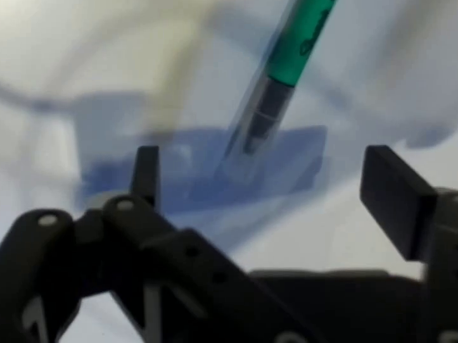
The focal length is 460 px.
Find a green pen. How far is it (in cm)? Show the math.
Location: (261, 117)
Edges: (289, 14), (322, 29)
Apparent size = sqrt((322 - 289)^2 + (29 - 14)^2) = 36 px
True size ≈ 1.2 cm
Depth = focal length * true size / apparent size = 460 * 1.2 / 36 = 15.3 cm
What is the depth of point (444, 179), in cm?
20.2
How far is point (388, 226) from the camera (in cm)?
14.3
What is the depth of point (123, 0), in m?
0.150
